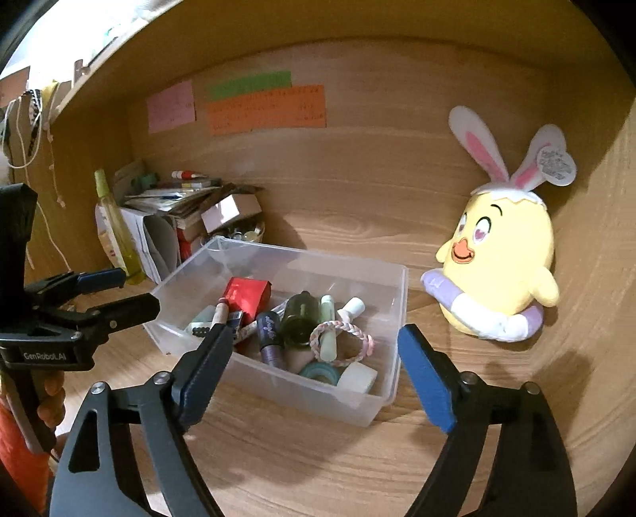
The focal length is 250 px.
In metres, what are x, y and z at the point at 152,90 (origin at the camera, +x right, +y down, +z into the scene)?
(-0.332, -0.359, 0.329)

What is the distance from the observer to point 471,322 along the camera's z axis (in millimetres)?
190

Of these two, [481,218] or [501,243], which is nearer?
[501,243]

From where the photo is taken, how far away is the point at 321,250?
418mm

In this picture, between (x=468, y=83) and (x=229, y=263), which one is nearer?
(x=468, y=83)

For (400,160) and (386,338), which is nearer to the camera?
(386,338)

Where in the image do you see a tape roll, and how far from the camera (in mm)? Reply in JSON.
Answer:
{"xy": [319, 372], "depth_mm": 221}

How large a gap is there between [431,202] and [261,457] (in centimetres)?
36.7

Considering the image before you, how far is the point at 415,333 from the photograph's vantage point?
99mm

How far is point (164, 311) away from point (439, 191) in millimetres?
387

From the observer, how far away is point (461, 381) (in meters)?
0.066

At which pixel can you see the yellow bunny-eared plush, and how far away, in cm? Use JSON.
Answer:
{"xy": [500, 266], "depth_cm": 18.3}

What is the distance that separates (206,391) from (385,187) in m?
0.331

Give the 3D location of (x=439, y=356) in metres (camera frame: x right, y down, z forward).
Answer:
(0.049, 0.035, 0.081)

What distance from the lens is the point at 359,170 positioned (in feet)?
1.074

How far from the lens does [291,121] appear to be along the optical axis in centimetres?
31.5

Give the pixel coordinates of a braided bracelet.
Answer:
(344,342)

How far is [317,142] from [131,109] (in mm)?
465

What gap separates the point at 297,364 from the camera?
0.754ft

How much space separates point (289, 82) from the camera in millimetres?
280
